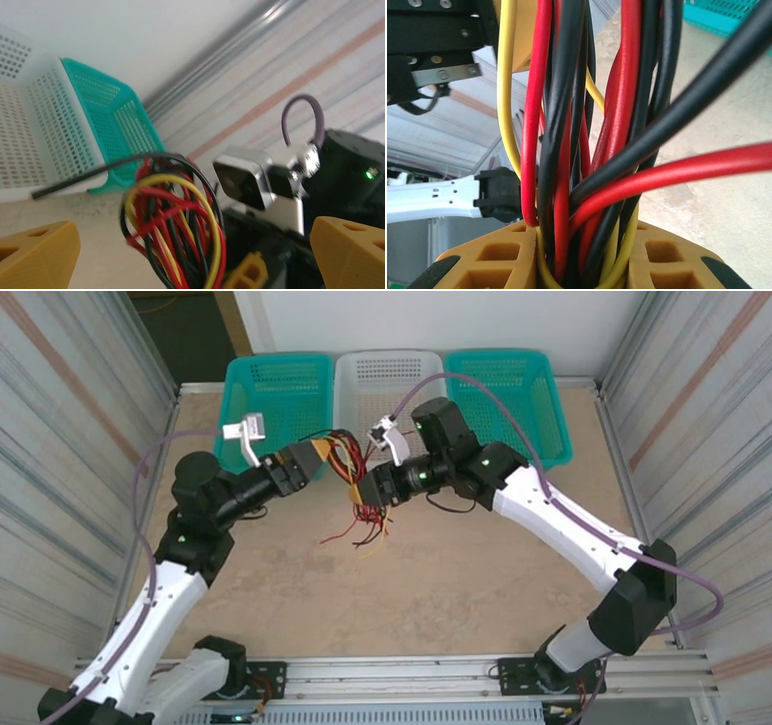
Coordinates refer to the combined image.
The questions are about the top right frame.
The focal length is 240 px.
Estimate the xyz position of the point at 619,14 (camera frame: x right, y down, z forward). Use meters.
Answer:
(0.097, -0.302, 0.552)

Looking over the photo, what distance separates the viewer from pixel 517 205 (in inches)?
15.96

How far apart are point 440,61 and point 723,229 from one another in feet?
1.119

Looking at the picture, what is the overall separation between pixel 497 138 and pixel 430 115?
0.632ft

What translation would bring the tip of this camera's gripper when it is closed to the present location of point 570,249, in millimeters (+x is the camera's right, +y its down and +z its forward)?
(-3, -3, -25)

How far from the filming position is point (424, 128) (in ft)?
2.100

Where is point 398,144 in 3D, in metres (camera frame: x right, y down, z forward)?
(-0.491, 0.005, 0.641)

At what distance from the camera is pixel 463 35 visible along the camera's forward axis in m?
0.147

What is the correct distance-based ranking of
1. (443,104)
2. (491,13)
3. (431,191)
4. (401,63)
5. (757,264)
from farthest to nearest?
(443,104)
(431,191)
(757,264)
(491,13)
(401,63)

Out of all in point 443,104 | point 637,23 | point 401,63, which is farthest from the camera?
point 443,104

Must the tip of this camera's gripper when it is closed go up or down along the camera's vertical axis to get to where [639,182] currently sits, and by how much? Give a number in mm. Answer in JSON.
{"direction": "up", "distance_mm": 26}

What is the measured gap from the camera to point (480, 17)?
151mm

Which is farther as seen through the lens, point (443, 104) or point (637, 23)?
point (443, 104)

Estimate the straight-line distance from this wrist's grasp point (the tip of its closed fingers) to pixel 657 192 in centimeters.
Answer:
29.5

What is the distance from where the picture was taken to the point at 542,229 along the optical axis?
0.069 metres

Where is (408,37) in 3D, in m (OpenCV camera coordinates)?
(-0.091, -0.057, 0.126)

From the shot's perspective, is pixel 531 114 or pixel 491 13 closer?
pixel 531 114

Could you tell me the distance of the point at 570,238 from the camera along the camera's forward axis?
65 millimetres

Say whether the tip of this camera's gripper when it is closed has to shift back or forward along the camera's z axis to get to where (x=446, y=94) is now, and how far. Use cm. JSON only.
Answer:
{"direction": "forward", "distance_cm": 6.2}

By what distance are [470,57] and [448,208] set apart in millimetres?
309

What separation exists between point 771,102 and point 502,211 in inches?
16.67

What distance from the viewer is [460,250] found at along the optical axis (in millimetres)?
67

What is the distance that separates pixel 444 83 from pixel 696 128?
33.2cm

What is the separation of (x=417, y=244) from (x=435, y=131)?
47.9 cm

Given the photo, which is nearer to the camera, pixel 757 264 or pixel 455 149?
pixel 757 264

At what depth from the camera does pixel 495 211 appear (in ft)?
1.300

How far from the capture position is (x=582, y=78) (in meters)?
0.064
